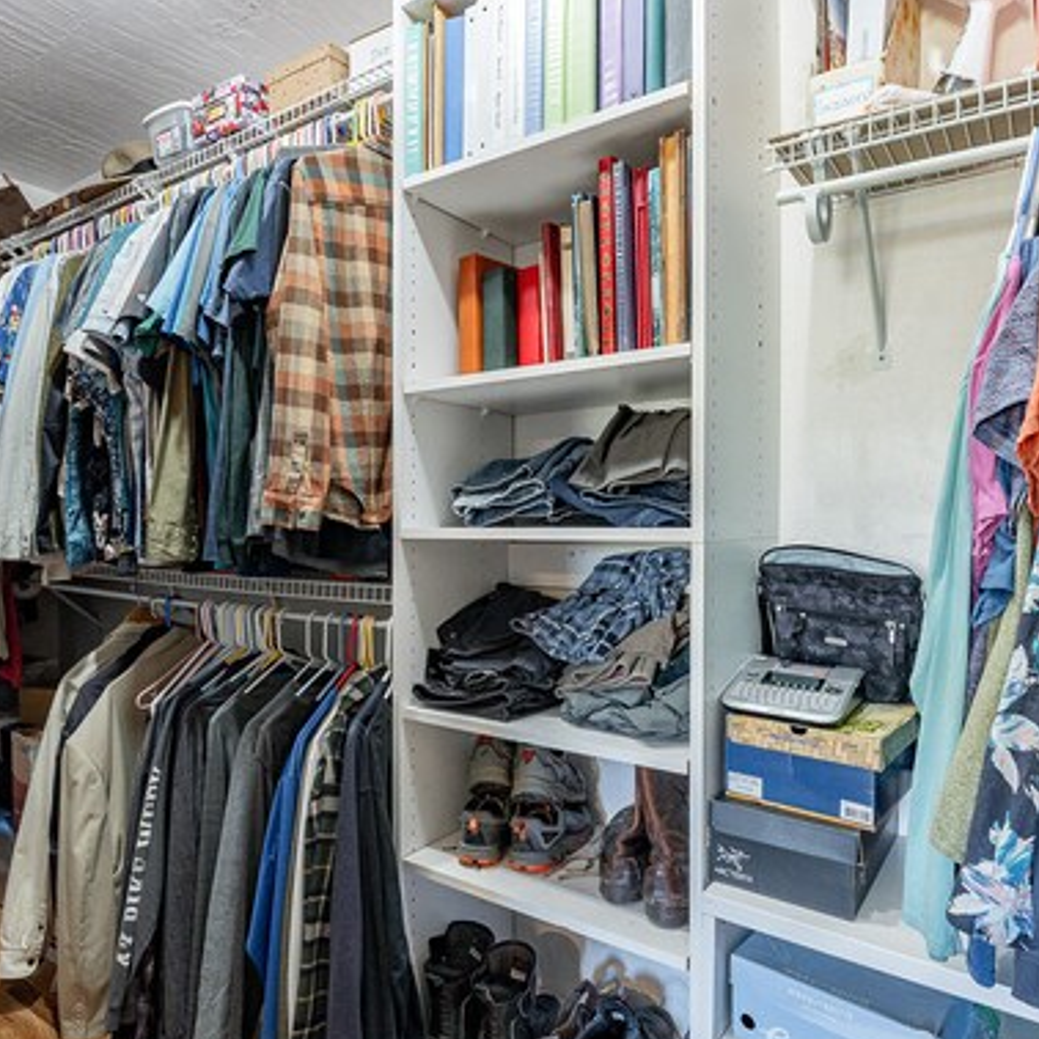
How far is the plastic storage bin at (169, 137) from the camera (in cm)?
209.8
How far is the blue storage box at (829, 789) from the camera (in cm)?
108.7
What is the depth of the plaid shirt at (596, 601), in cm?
139.9
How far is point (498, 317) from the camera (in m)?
1.541
